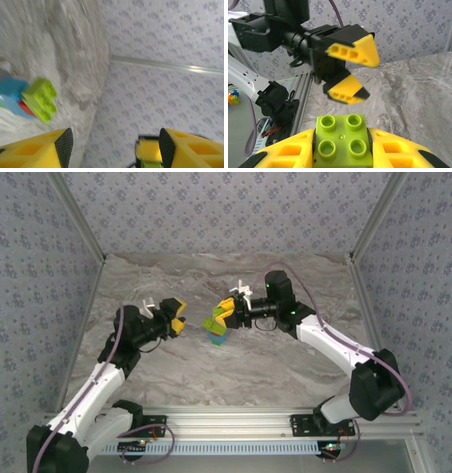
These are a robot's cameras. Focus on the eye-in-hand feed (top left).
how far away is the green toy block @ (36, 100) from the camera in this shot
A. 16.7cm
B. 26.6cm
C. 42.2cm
A
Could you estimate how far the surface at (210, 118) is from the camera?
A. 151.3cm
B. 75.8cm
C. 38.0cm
B
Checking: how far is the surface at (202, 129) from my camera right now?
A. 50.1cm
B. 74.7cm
B
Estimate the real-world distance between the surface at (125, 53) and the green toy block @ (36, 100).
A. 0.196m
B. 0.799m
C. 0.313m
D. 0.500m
B
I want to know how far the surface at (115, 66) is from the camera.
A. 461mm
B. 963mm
B
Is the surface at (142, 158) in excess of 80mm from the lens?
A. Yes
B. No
A
